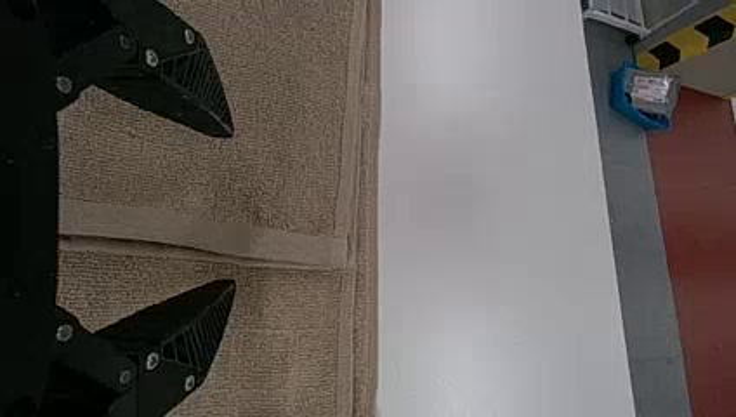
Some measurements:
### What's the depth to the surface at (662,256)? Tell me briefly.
1686 mm or so.

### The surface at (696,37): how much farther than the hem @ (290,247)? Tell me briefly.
By about 1420 mm.

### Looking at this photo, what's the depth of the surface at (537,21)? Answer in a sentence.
The depth is 354 mm.

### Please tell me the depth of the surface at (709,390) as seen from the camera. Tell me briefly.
Close to 1663 mm.

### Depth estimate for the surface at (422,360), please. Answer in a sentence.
It's about 248 mm away.

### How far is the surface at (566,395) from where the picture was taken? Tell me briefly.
Looks like 290 mm.

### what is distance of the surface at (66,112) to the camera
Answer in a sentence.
That's 184 mm.

